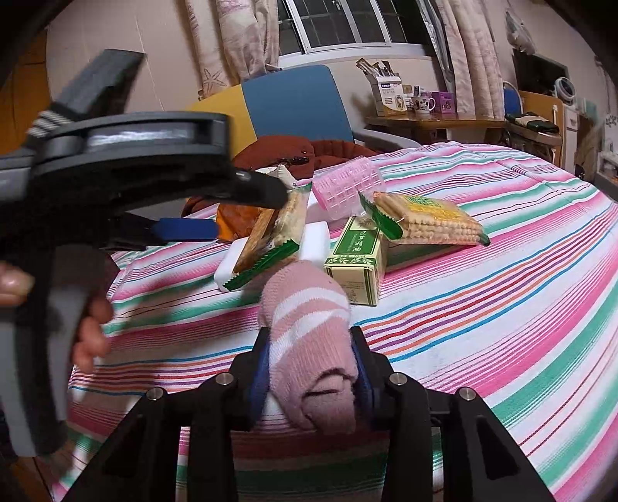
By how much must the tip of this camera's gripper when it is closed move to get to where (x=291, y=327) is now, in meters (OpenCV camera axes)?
(-0.008, -0.012, -0.027)

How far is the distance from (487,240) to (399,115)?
3.516 feet

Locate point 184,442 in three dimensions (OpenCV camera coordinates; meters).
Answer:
(-0.069, 0.095, 0.092)

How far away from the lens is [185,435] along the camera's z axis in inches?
3.80

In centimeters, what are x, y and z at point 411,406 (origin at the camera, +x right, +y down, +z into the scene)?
(3.2, 4.1, 5.9)

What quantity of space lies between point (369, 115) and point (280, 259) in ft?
4.25

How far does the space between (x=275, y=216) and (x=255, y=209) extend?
64 mm

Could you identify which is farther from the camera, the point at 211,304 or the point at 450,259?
the point at 211,304

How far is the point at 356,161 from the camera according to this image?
0.698 feet

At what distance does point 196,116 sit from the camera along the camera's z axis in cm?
5.7

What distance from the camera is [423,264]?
16.1 cm

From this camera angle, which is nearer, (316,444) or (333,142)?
(316,444)

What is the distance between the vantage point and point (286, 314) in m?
0.11

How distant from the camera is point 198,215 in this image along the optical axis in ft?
1.33

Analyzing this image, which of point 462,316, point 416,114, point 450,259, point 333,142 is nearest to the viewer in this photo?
point 462,316

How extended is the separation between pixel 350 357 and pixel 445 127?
35.88 inches

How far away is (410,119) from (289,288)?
2.968 feet

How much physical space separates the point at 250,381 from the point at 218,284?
0.14m

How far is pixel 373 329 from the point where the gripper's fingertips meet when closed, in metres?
0.04

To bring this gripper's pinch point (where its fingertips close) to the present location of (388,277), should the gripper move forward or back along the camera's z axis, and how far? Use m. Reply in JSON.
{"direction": "forward", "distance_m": 0.032}

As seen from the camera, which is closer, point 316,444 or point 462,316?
point 316,444

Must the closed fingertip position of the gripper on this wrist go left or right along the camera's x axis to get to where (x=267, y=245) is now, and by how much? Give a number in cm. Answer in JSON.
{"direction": "left", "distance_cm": 2.6}

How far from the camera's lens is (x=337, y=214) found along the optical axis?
0.22 meters

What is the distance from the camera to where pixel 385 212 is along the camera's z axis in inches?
5.56

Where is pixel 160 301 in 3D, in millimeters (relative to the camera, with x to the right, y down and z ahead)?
(-154, 32, 214)

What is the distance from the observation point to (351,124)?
3.583 ft

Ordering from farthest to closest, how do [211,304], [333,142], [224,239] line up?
[333,142]
[224,239]
[211,304]
